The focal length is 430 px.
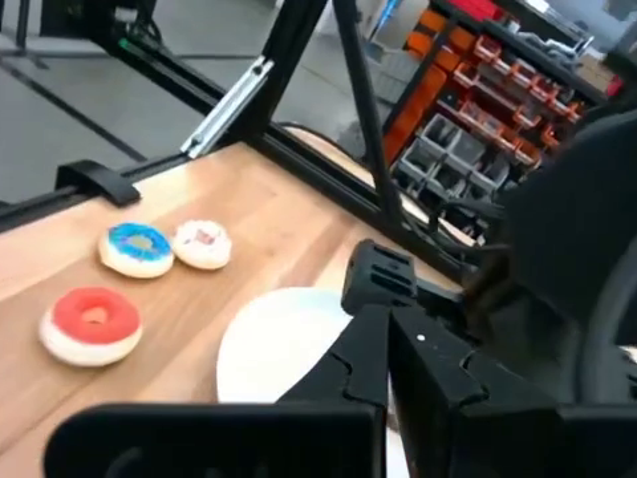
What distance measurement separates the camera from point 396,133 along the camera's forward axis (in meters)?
2.086

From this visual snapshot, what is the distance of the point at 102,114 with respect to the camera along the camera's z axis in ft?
6.854

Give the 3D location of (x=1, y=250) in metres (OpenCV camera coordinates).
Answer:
(-0.191, 0.007, 0.270)

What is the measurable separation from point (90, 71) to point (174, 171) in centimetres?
238.3

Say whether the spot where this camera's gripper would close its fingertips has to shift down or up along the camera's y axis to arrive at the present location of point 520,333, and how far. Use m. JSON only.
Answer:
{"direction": "down", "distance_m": 0.022}

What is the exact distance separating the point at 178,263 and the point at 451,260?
0.341 m

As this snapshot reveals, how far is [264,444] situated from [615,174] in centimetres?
11.7

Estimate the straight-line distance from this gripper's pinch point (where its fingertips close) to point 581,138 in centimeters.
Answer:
7.1

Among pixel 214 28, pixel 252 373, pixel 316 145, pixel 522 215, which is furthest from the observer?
pixel 214 28

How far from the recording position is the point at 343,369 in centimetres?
6.7

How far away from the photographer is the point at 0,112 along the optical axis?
174.8 cm

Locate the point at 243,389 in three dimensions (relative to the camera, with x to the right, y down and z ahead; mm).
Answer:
(-43, 87, 252)

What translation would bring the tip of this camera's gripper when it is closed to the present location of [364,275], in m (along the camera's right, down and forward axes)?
(0.005, -0.001, 0.101)

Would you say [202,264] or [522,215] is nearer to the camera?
[522,215]

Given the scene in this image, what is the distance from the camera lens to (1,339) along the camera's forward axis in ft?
0.753

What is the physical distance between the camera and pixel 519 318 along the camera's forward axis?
18.5 cm

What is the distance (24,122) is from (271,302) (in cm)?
191.0

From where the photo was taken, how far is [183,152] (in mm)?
460

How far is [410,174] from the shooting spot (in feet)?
6.427

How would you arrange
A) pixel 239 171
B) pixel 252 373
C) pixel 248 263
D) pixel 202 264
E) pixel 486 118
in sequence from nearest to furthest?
pixel 252 373 → pixel 202 264 → pixel 248 263 → pixel 239 171 → pixel 486 118

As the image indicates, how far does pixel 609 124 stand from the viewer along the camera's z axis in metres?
0.108

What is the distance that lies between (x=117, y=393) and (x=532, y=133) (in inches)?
73.82

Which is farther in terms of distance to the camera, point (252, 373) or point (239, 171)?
point (239, 171)

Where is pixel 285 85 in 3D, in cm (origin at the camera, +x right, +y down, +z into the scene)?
(-3.8, -18.5, 52.3)

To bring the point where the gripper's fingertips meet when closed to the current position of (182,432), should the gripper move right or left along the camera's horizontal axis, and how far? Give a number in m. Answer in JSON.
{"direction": "left", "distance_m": 0.028}

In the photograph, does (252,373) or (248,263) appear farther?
(248,263)

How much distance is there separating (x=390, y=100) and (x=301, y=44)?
1783 millimetres
